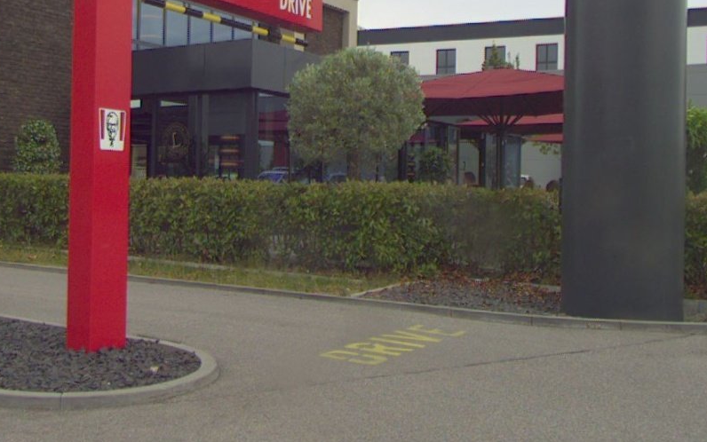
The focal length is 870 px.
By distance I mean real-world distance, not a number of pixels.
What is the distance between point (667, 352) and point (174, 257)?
6.88m

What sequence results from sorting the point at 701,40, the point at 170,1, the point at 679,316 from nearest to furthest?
1. the point at 170,1
2. the point at 679,316
3. the point at 701,40

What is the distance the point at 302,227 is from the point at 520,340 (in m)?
4.80

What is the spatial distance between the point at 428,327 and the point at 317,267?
368 centimetres

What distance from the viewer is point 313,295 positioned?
9.76 meters

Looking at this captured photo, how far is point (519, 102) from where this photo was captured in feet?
59.4

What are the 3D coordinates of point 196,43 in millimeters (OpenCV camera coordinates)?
(-3021, -3281, 16494)

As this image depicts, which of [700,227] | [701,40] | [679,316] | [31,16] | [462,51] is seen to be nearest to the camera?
[679,316]

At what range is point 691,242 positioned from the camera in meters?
11.3

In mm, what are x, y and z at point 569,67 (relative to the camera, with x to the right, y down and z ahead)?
(2282, -1609, 9945)

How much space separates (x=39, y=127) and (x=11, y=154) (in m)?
0.74

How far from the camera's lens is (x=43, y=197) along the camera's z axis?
14277 millimetres

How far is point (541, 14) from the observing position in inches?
2980

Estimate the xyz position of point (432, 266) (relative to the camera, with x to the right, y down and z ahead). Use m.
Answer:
(1.00, 0.58, 12.17)

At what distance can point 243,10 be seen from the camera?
8040mm

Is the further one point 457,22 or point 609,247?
point 457,22

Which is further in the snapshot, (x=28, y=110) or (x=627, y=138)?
(x=28, y=110)

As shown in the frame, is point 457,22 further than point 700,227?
Yes

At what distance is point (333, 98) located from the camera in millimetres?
12374

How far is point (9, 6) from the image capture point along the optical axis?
53.1 feet

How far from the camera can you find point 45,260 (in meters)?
12.0

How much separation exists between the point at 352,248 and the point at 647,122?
3763mm

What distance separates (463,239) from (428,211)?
0.59 meters
